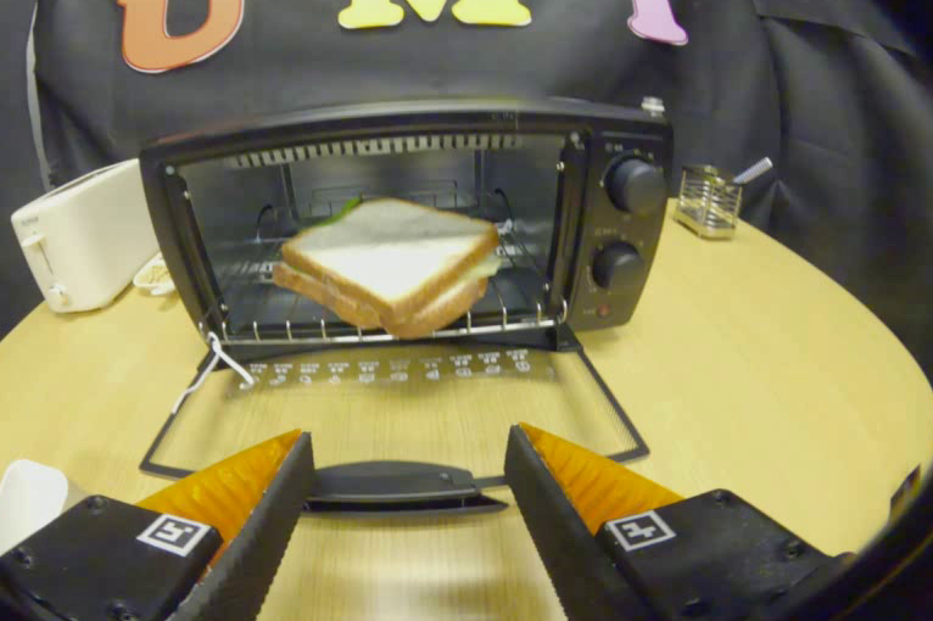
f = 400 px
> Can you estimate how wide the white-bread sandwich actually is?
12.7 centimeters
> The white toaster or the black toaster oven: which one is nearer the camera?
the black toaster oven
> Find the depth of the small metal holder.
43.2 centimeters
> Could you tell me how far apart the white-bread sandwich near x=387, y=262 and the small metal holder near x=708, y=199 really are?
49.4 centimeters
